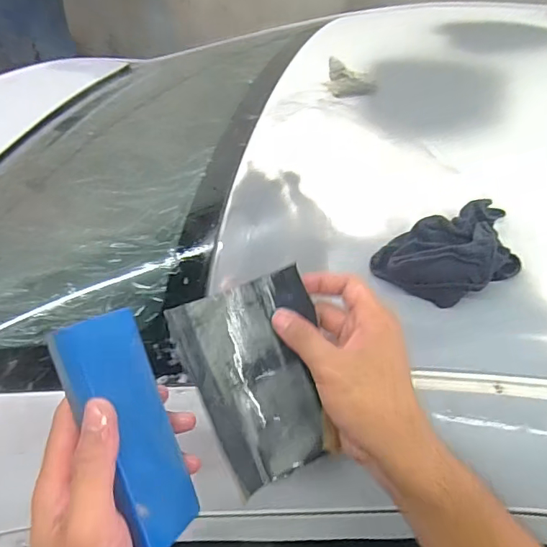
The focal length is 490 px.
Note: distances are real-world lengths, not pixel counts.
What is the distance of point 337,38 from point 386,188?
17.56 inches

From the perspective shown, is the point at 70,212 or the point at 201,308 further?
the point at 70,212

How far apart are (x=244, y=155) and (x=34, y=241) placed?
32.5 cm

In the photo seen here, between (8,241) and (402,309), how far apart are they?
58.5 centimetres

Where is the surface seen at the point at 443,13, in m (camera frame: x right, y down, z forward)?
(0.335, -0.513, 0.965)

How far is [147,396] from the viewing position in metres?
0.31

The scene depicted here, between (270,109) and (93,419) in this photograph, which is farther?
(270,109)

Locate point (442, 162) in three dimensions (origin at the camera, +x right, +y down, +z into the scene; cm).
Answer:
(20.6, -13.6, 59.8)

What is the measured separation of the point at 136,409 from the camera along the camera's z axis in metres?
0.30

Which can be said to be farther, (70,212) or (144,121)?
(144,121)

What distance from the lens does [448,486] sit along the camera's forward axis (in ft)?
0.93

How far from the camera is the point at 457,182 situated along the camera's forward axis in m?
0.56

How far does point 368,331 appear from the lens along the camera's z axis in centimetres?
32.5

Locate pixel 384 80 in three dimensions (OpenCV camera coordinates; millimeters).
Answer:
(168, -291, 739)

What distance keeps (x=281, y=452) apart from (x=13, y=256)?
528mm

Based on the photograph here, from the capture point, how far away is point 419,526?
30.4 centimetres

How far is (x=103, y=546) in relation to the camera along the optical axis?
239mm

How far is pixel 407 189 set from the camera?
56.0 cm

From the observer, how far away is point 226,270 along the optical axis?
54.4 centimetres

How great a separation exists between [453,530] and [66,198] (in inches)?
27.03

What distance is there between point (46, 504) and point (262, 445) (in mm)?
143

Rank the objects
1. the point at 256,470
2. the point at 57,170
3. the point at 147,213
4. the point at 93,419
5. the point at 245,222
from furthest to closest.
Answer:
the point at 57,170 → the point at 147,213 → the point at 245,222 → the point at 256,470 → the point at 93,419

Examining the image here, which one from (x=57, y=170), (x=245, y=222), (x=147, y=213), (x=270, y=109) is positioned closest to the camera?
(x=245, y=222)
